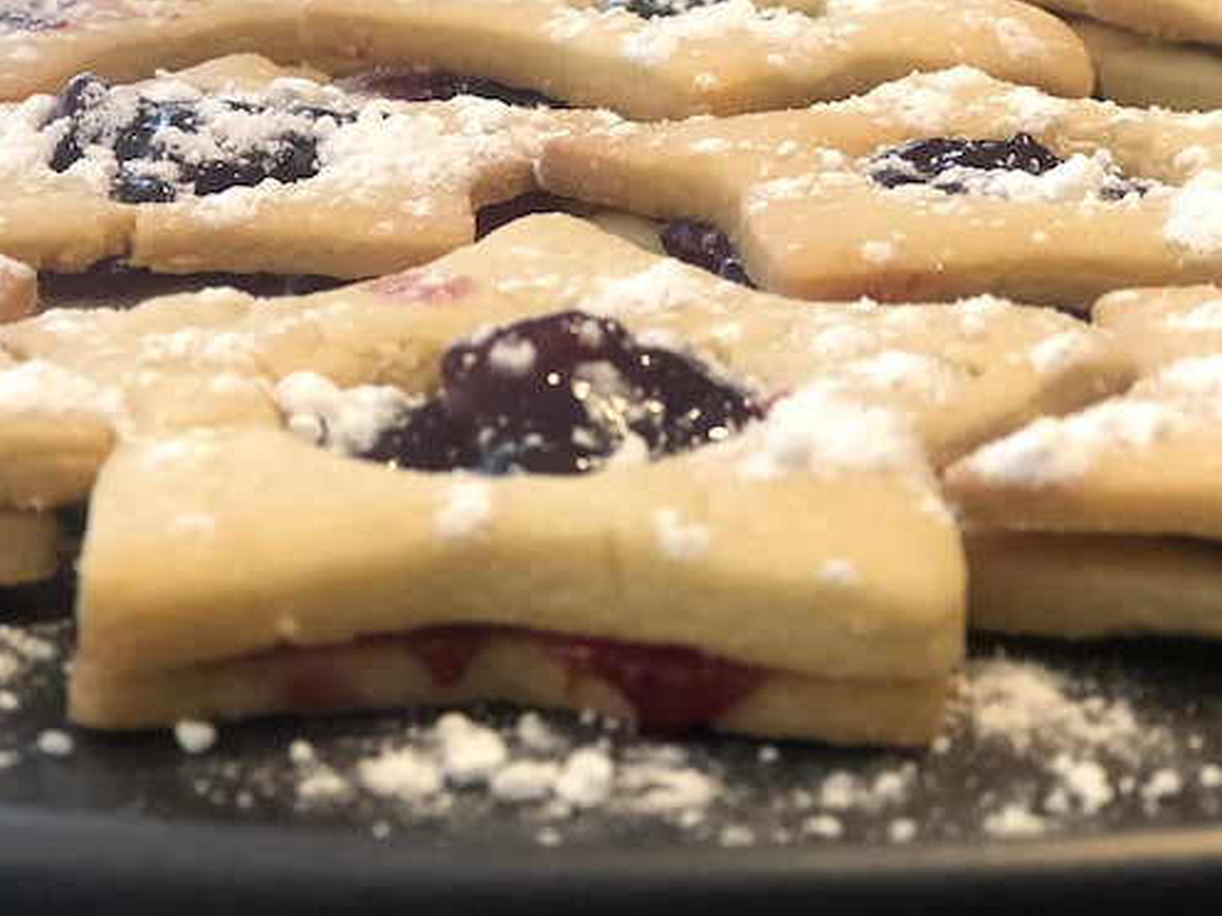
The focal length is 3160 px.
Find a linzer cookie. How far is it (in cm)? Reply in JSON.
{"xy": [588, 275], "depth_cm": 22.1}
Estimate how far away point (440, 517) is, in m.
0.18
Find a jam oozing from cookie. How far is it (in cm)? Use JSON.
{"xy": [559, 401], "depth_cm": 19.9}
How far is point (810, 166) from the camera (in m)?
0.24
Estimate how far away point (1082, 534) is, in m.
0.19
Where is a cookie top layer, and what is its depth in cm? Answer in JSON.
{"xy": [156, 176], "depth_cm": 24.5}
